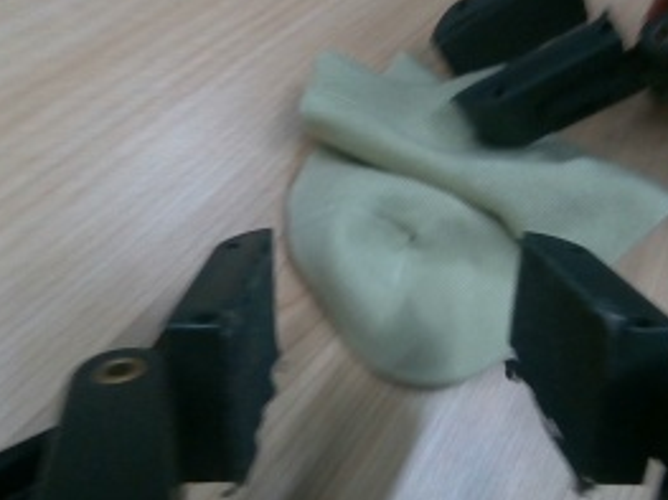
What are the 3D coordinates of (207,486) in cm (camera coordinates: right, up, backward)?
(-2.3, -4.3, -10.1)

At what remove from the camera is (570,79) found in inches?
5.03

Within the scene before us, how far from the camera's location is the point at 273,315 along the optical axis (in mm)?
95

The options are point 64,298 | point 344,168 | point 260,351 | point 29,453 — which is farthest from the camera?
point 344,168

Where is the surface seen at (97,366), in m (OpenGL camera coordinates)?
(-0.029, -0.014, -0.068)

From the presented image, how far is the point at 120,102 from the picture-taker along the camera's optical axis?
5.48 inches

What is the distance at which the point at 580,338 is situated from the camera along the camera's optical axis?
0.248 ft

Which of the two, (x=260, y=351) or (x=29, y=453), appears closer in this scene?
(x=29, y=453)

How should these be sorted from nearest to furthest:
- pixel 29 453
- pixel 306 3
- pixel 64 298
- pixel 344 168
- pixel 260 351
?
pixel 29 453
pixel 260 351
pixel 64 298
pixel 344 168
pixel 306 3

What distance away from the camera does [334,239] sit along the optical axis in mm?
125

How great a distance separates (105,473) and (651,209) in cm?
12.3

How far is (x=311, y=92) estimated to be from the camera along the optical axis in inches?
5.43

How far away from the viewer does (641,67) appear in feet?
0.405

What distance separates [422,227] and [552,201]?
0.107 feet

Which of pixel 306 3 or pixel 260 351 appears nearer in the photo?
pixel 260 351

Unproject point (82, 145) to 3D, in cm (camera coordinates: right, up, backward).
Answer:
(-5.9, 2.4, -13.0)

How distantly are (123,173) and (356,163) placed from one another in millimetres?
57

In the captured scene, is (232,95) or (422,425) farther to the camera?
(232,95)

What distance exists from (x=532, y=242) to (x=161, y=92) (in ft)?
0.334

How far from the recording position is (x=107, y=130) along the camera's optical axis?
5.27 inches

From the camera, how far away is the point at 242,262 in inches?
3.46

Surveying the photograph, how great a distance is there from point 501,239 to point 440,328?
31 mm
